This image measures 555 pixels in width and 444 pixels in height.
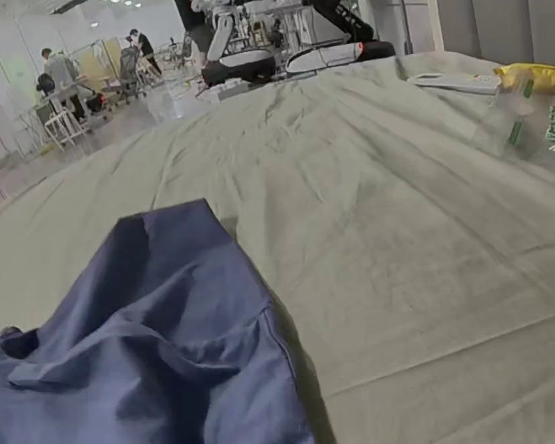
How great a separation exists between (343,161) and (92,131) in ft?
17.35

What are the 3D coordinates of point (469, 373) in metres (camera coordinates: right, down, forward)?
(0.086, 0.062, 0.144)

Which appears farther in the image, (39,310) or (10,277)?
(10,277)

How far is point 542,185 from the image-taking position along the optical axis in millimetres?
255

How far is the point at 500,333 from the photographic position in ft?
0.52

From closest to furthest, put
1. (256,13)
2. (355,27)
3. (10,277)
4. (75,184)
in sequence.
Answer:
(10,277)
(75,184)
(355,27)
(256,13)

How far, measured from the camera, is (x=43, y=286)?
1.058ft

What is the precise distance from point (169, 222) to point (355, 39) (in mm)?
2518

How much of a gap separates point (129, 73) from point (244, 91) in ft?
12.81

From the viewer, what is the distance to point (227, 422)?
0.15 m

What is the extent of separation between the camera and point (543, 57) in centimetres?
49.3

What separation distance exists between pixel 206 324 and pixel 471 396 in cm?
14.3

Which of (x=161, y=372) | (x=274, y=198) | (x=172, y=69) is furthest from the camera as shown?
(x=172, y=69)

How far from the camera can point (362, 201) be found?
11.36 inches

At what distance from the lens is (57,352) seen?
0.20 m

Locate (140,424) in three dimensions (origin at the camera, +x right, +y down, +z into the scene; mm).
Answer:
(-58, 81, 134)

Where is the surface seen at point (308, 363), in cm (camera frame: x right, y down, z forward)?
(1.5, 6.7, 17.2)

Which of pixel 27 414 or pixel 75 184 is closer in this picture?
pixel 27 414

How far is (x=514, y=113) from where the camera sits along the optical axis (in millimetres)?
380

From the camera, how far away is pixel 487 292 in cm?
18.2

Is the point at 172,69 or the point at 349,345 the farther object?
the point at 172,69

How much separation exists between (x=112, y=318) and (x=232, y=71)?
3678 mm

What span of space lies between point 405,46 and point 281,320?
3.48 meters
